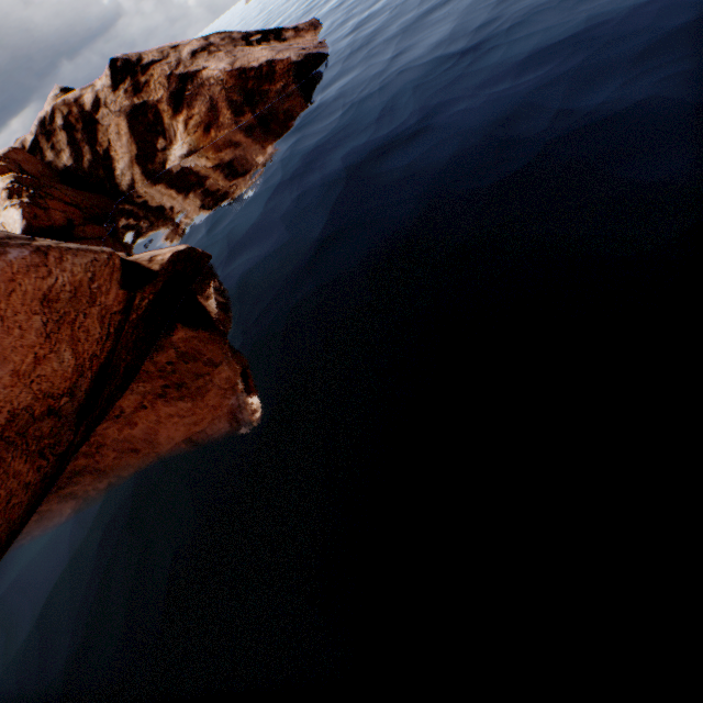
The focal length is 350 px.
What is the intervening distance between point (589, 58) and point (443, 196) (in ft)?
28.0

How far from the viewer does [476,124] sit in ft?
50.3

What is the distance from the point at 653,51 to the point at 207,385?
808 inches

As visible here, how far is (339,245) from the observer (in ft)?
48.9

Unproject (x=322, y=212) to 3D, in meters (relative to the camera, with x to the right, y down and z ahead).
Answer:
(-1.43, -6.84, 17.31)

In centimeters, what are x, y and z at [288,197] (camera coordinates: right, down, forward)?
(-364, -889, 2025)

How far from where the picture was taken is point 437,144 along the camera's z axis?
15930mm

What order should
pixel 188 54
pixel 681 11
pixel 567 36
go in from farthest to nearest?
pixel 188 54
pixel 567 36
pixel 681 11

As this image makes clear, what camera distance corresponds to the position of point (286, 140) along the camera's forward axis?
86.5 ft

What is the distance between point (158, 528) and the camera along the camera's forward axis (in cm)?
1066

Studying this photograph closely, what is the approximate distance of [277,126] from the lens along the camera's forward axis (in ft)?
96.8

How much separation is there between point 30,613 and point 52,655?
2198 mm

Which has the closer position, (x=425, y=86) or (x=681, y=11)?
(x=681, y=11)

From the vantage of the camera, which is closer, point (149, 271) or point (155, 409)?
point (155, 409)

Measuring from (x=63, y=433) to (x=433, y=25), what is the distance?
113ft

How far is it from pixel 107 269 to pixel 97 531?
375 inches

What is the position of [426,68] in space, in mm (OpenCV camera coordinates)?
(4616, -17351, 21562)

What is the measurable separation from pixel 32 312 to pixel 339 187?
13.9m

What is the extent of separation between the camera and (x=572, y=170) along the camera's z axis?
1116cm

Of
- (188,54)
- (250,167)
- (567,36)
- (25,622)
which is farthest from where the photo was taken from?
(188,54)

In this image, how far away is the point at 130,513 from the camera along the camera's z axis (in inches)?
455

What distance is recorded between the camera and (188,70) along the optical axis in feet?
117

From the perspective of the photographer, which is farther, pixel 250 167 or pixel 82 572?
pixel 250 167
